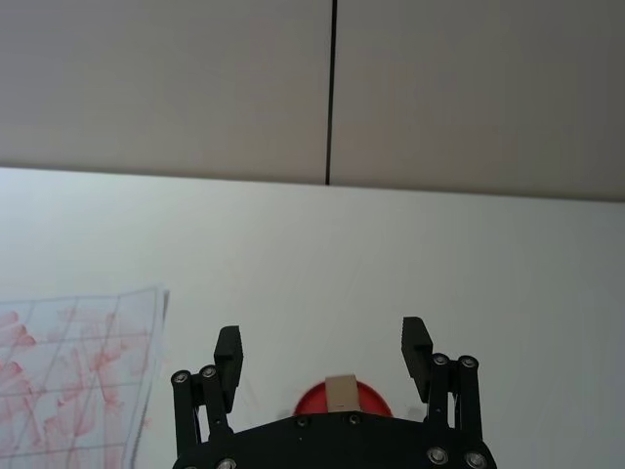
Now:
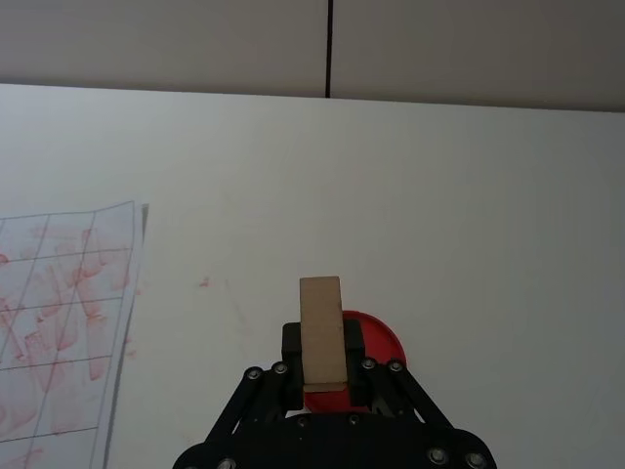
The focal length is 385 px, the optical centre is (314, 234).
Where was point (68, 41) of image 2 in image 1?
[107, 138]
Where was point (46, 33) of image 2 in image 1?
[89, 132]
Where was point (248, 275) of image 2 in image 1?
[260, 363]
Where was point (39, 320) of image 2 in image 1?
[59, 404]
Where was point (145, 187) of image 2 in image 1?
[167, 274]
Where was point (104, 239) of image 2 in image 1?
[127, 324]
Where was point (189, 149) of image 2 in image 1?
[209, 238]
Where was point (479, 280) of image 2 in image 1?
hidden
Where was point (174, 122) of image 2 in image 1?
[196, 213]
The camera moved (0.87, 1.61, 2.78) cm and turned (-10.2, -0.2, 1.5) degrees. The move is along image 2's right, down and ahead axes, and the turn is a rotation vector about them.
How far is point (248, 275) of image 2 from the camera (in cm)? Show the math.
Same point in image 1: (260, 363)
Lens distortion: small
With the camera's turn undone = (260, 363) rotated by (10.2, 0.2, -1.5) degrees = (266, 292)
Shift in x = 266 - 248 = 18 px
Pixels from centre = 266 - 314 = -48 px
Depth = (focal length × move right - pixels from centre × move ahead) / shift = (385 × 0.87 - (-48) × 2.78) / 18 = (334.95 - (-133.44)) / 18 = 468.39 / 18 = 26.0 cm
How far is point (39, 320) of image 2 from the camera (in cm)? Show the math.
Same point in image 1: (59, 404)
Lens distortion: small
With the camera's turn undone = (59, 404) rotated by (10.2, 0.2, -1.5) degrees = (80, 333)
Shift in x = 80 - 39 = 41 px
Pixels from centre = 80 - 314 = -234 px
Depth = (focal length × move right - pixels from centre × move ahead) / shift = (385 × 0.87 - (-234) × 2.78) / 41 = (334.95 - (-650.52)) / 41 = 985.47 / 41 = 24.0 cm
